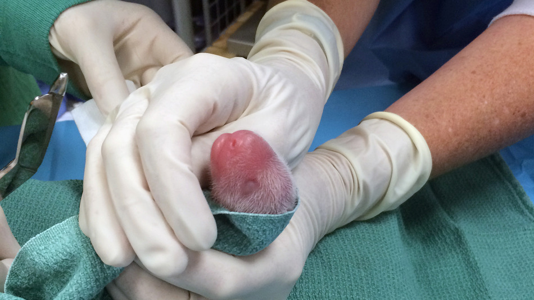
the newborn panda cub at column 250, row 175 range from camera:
174 mm
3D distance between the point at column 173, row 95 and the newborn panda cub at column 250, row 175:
48 mm
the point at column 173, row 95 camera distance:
191 mm
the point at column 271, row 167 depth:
179 mm
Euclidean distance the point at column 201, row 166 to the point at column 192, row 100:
29 mm
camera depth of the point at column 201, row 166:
198 mm
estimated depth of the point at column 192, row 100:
189 mm
